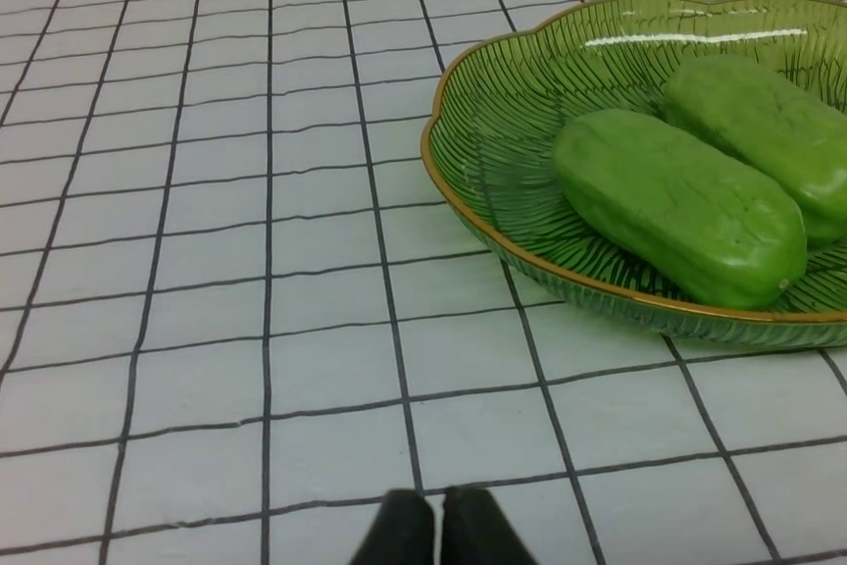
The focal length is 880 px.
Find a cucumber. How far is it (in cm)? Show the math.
Position in the image: (685, 207)
Opposite edges: (642, 258), (718, 150)
Apparent span = √((718 - 642)² + (258 - 150)²) = 132 px
Actual span ≈ 4.4 cm
Depth = focal length × actual span / apparent span = 880 × 4.4 / 132 = 29.3 cm
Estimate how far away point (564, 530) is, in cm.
25.8
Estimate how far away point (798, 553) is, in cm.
24.8
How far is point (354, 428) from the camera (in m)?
0.292
